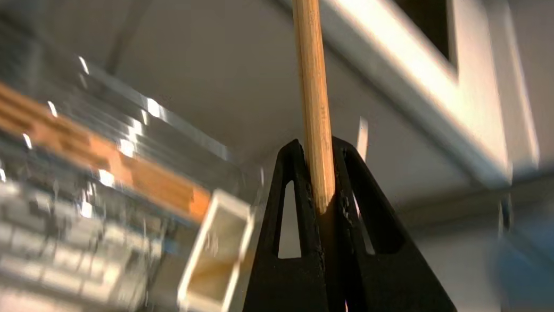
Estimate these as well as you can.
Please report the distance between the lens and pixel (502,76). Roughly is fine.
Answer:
roughly 0.68 meters
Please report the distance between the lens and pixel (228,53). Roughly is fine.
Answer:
roughly 0.53 meters
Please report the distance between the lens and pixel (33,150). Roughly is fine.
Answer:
roughly 0.44 meters
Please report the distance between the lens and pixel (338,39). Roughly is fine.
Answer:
roughly 0.44 meters
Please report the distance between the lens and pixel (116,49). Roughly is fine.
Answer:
roughly 0.57 meters
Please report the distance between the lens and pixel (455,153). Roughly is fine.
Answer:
roughly 0.60 meters
